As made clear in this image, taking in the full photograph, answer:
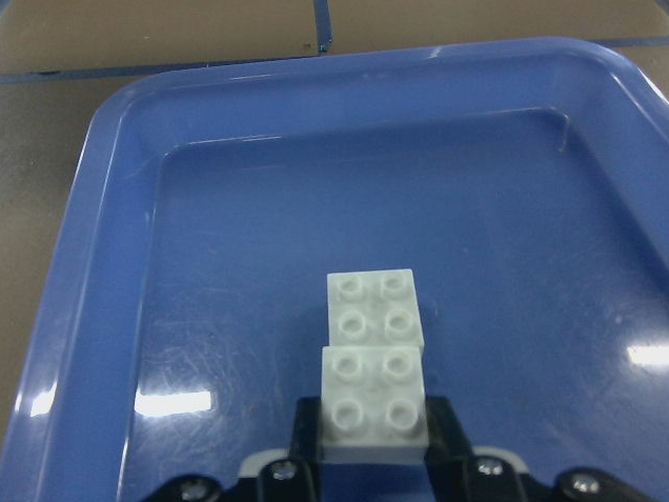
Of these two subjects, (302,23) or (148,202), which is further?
(302,23)

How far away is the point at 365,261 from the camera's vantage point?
210 mm

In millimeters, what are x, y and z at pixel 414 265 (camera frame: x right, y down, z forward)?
(34, 6, 208)

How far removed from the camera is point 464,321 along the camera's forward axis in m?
0.19

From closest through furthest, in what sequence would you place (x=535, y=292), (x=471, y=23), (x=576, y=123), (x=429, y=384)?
(x=429, y=384)
(x=535, y=292)
(x=576, y=123)
(x=471, y=23)

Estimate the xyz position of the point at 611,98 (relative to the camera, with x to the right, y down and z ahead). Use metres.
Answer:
(0.136, -0.075, 0.238)

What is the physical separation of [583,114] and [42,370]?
0.27 meters

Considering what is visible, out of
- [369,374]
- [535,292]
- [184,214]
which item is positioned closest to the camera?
[369,374]

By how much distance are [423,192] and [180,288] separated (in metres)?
0.12

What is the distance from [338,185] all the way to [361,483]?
135 millimetres

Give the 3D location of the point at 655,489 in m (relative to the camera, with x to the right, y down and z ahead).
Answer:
(0.101, 0.075, 0.152)

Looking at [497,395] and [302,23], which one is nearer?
[497,395]

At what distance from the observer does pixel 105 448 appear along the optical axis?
0.16 m

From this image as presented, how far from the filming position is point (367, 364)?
0.16 meters

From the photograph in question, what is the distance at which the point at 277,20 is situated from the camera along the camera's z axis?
13.37 inches

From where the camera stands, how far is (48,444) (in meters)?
0.14

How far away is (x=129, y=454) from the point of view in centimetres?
16.4

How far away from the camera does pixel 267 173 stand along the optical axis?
245mm

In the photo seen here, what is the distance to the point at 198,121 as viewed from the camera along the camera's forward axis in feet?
0.83

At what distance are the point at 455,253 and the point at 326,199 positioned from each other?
0.07m

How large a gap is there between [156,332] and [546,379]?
0.485 ft

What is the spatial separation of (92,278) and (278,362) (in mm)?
75

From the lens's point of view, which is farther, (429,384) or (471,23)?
(471,23)
